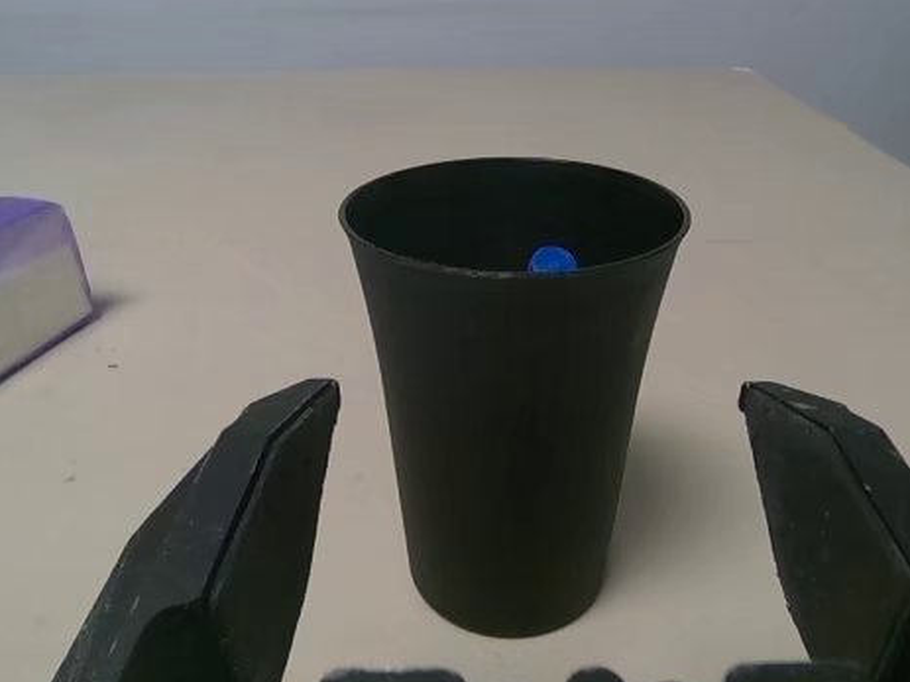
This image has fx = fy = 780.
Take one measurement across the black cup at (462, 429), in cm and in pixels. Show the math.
Real size ≈ 12.9 cm
Opposite edges: (422, 596), (528, 161)
Size in the image = √((528 - 422)² + (596 - 161)²) = 448 px
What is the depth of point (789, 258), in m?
0.450
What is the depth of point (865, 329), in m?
0.371
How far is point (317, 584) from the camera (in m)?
0.232
